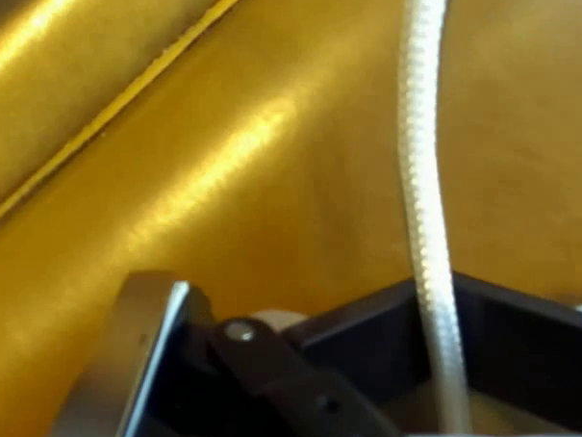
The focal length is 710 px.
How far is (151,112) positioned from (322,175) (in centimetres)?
4.5

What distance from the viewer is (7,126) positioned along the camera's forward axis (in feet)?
0.551

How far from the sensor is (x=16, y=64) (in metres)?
0.167

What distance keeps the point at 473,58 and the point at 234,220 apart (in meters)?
0.072

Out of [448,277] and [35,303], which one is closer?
[448,277]

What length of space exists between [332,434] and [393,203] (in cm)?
9.0

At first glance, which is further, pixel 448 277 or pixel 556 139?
pixel 556 139

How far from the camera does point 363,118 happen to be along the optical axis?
0.172 metres

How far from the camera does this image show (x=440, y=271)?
13.9cm

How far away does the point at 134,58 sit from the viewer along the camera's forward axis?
174mm

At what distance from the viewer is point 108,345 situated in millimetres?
116

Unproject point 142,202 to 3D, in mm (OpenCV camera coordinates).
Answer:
(-35, -4, 168)

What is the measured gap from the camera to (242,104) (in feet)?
0.564

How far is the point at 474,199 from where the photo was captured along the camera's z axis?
0.558 ft

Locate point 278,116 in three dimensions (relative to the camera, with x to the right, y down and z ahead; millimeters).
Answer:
(-3, -25, 172)

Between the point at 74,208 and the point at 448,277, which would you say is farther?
the point at 74,208

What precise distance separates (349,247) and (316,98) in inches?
1.47
